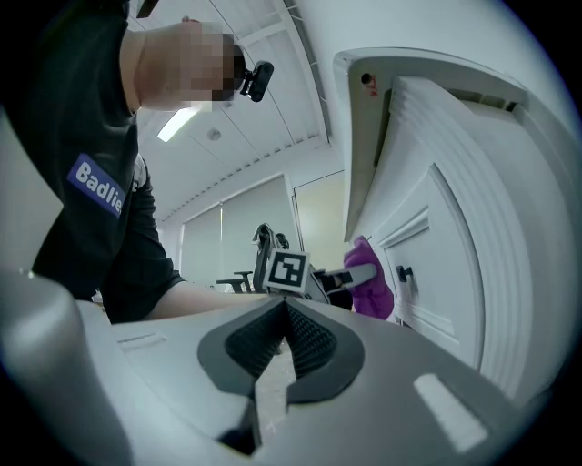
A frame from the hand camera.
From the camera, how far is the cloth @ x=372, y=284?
Depth: 0.208 metres.
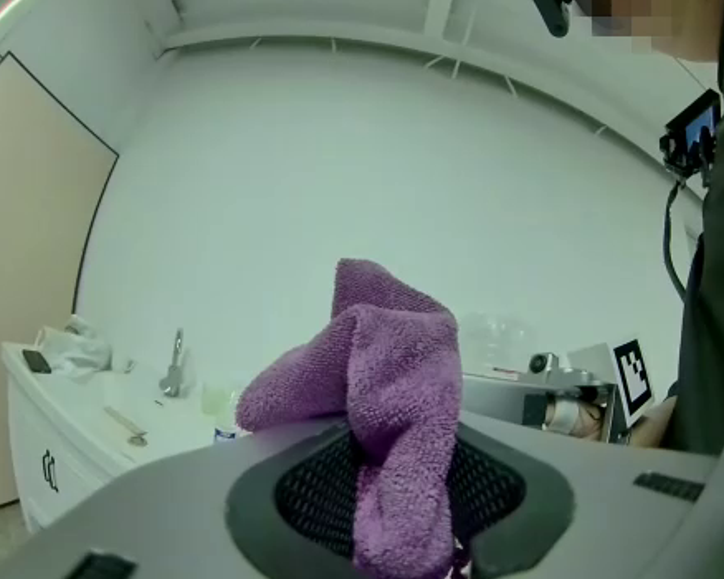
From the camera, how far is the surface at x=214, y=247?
Depth: 0.977 metres.
